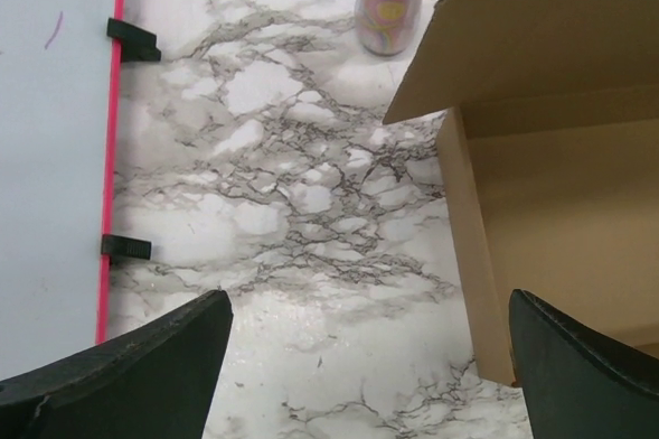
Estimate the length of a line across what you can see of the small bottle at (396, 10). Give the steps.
Real span: about 4.5 cm
Edges: (356, 7), (419, 12)
Span in the image = sqrt((419 - 356)^2 + (12 - 7)^2) = 63 px
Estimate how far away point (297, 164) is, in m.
0.36
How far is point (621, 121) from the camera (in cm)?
39.2
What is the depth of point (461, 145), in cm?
31.2
